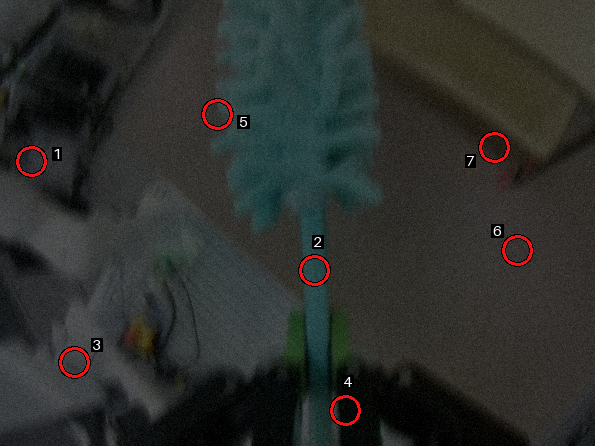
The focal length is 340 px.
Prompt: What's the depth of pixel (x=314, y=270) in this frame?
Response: 0.123m

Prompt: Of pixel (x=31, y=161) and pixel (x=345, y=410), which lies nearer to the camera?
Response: pixel (x=345, y=410)

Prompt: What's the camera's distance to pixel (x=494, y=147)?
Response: 0.502m

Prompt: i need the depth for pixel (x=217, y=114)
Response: 0.678m

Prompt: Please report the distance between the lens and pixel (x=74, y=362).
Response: 0.856m

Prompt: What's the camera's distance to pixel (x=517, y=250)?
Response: 0.488m

